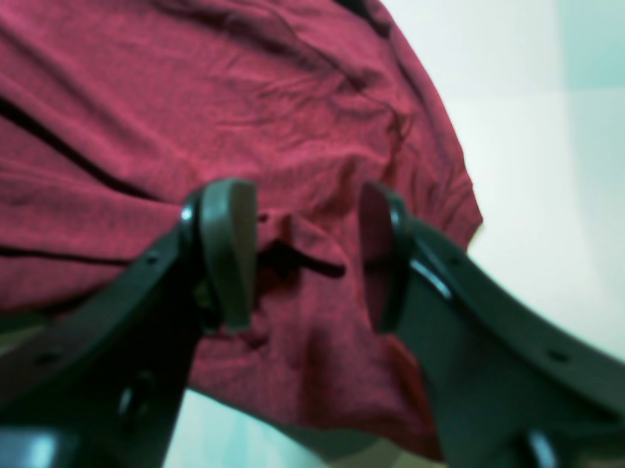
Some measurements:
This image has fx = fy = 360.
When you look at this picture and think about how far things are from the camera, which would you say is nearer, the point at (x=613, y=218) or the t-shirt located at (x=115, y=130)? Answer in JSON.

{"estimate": "t-shirt located at (x=115, y=130)"}

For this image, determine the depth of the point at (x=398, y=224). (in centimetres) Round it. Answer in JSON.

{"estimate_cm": 9}

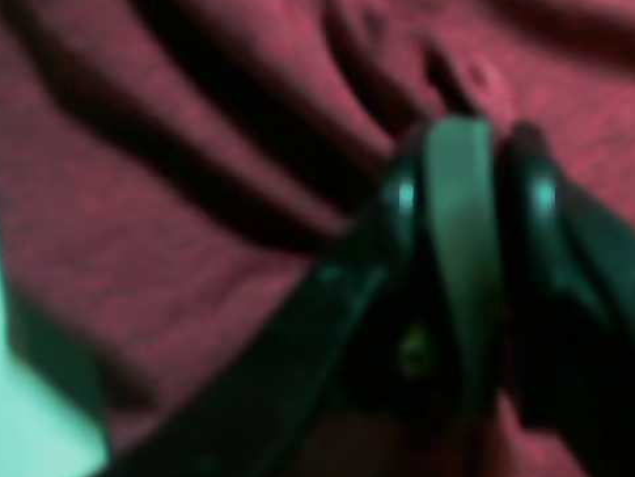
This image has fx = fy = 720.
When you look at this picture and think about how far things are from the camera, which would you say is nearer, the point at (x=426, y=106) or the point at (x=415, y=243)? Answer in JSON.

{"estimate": "point at (x=415, y=243)"}

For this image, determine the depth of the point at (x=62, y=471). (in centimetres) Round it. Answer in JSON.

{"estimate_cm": 17}

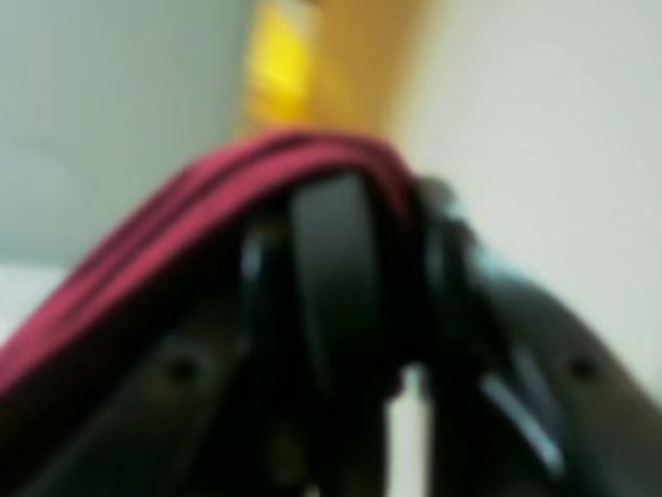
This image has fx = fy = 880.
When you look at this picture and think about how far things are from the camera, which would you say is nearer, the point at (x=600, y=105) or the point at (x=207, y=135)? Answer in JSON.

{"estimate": "point at (x=600, y=105)"}

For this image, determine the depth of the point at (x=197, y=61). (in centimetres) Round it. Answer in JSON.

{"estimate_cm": 61}

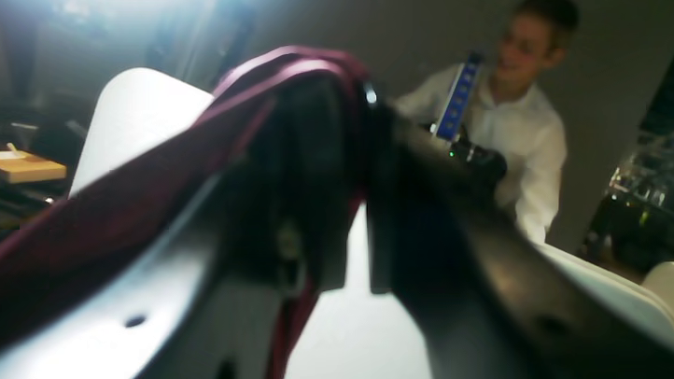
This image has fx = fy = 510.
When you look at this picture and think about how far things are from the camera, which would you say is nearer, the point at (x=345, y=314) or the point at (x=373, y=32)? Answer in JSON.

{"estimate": "point at (x=345, y=314)"}

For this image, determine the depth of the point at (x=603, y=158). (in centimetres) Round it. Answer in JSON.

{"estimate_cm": 294}

